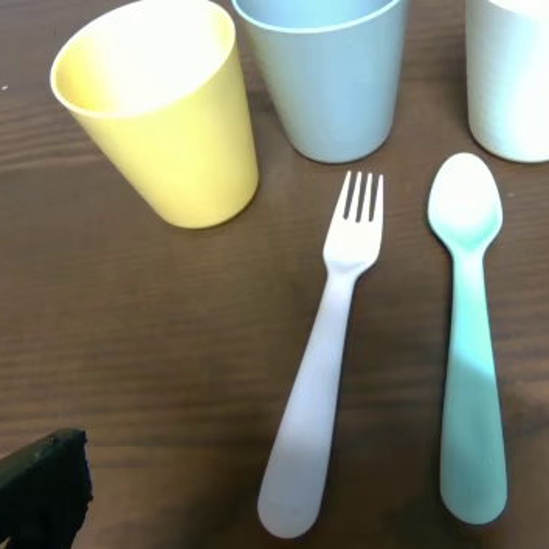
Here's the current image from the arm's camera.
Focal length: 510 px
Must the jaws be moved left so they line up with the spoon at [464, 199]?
No.
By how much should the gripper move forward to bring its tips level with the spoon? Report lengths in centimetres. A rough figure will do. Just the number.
16
